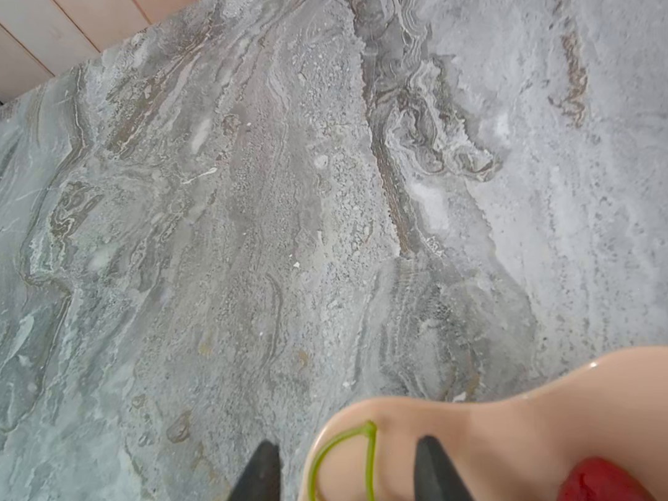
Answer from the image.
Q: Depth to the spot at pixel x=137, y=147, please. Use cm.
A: 34.4 cm.
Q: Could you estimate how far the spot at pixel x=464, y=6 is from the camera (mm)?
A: About 296 mm.
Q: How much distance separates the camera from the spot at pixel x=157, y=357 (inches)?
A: About 9.9 in.
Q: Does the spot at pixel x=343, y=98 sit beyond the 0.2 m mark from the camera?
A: yes
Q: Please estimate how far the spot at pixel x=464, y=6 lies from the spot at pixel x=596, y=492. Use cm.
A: Looks like 29.2 cm.
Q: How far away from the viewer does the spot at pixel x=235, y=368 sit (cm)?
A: Around 23.3 cm.
